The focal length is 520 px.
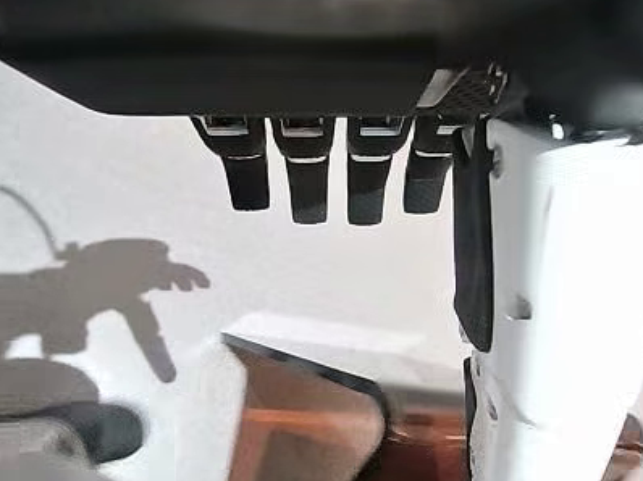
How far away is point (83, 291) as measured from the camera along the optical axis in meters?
0.581

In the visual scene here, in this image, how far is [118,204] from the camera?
2.018 feet

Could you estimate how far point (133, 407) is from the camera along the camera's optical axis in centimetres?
58.1

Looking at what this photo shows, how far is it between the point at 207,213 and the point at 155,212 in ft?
0.201

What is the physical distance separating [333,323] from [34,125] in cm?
42.4

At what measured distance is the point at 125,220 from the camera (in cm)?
61.5

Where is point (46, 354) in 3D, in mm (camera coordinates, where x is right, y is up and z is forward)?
(-285, -119, 554)

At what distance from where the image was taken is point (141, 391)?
1.926 ft

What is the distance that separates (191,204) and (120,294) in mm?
136

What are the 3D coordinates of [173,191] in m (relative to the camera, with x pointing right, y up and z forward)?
(-0.179, 0.059, 0.647)

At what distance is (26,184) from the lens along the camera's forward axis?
1.898 ft

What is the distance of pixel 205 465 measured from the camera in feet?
1.977

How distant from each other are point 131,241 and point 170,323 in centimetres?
10.5

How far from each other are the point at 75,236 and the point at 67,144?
0.106 meters

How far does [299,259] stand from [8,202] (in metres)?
0.335

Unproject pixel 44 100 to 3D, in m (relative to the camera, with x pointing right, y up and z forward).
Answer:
(-0.308, 0.155, 0.604)

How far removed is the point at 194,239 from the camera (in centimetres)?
64.6

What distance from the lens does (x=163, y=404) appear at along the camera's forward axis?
59.5cm
